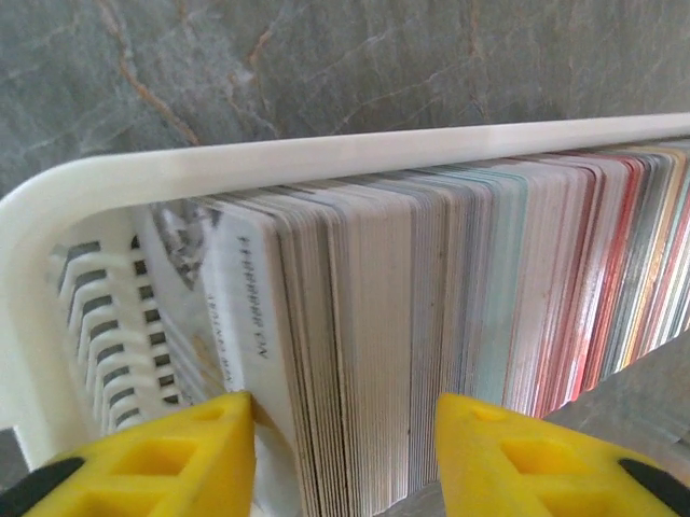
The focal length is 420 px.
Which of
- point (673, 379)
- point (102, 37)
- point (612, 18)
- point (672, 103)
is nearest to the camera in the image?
point (102, 37)

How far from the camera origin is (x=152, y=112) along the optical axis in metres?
0.101

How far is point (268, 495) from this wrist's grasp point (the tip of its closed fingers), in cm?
2.8

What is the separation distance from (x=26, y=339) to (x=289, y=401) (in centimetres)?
4.3

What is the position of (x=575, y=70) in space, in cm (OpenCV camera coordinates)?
(9.5, -7.8, 17.7)

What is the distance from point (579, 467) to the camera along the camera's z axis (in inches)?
2.43

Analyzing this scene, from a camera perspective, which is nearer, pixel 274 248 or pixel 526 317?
pixel 274 248

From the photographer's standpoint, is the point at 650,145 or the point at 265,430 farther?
the point at 650,145

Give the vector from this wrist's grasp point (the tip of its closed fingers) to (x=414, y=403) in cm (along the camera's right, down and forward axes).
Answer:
(1.5, -0.1, 0.5)

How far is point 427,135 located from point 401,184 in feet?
0.062

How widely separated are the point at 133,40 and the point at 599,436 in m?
0.411

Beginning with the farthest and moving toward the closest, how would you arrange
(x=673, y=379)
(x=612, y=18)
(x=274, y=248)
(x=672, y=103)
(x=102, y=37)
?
(x=673, y=379)
(x=672, y=103)
(x=612, y=18)
(x=102, y=37)
(x=274, y=248)

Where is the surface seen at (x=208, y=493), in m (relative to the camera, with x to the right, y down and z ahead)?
(-0.019, 0.033, 0.057)

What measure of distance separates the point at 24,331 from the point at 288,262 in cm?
4.1

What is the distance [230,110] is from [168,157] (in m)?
0.048

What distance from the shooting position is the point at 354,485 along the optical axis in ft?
0.316

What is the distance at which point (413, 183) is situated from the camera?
83 millimetres

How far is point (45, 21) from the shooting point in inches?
3.36

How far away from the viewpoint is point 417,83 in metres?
0.137

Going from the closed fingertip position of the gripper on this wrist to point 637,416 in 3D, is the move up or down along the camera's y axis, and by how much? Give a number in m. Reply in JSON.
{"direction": "down", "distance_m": 0.112}

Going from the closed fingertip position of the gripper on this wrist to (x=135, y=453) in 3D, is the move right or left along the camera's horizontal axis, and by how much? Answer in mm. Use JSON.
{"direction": "left", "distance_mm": 34}

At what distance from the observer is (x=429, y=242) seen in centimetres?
8.4

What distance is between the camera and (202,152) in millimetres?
70

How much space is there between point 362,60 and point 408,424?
10.2 centimetres

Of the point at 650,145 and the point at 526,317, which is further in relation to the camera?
the point at 650,145

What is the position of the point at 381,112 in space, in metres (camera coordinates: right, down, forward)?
(0.010, -0.045, 0.134)

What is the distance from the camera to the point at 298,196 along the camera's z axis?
76 mm
